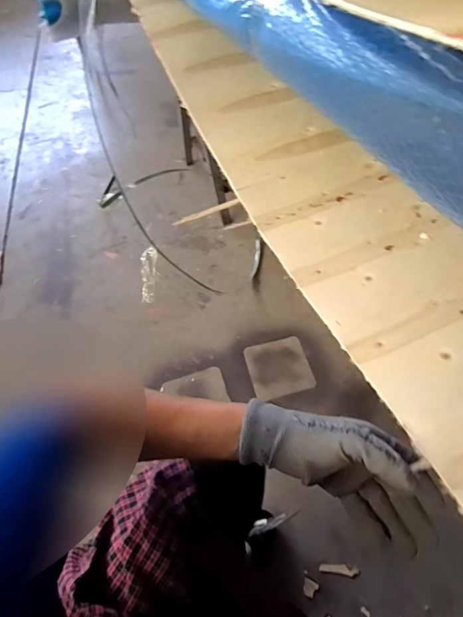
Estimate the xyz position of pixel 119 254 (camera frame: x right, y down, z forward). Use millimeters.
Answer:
(-395, -192, 1335)

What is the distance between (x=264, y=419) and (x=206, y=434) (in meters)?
0.061

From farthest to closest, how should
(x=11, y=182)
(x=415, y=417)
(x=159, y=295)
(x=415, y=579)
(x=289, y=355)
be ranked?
(x=11, y=182) > (x=159, y=295) > (x=289, y=355) > (x=415, y=579) > (x=415, y=417)

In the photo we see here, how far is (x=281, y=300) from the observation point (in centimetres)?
113.7

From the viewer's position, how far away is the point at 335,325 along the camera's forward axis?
0.442 meters

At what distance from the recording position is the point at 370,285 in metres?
0.473

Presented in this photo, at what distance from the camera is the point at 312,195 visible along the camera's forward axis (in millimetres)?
596

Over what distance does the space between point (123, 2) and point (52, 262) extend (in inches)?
32.37

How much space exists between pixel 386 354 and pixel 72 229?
4.365 ft

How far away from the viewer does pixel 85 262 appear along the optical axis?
4.361 ft

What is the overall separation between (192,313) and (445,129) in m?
0.958

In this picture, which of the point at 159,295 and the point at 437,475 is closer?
the point at 437,475

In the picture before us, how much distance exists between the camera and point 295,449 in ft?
1.119

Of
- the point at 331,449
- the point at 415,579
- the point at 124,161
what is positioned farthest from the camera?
the point at 124,161

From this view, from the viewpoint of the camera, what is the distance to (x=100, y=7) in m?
0.928

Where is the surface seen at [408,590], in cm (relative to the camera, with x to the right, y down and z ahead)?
(33.3, 52.6, 74.9)

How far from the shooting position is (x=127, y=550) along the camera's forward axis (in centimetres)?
41.1

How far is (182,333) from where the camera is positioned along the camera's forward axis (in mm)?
1143

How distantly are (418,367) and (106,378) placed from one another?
893mm

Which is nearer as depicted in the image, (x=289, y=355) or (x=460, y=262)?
(x=460, y=262)

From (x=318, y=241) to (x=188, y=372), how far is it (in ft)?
2.046

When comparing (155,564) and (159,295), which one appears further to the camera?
(159,295)

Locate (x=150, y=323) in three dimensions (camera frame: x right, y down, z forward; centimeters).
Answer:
(-24.5, 4.3, 116.5)
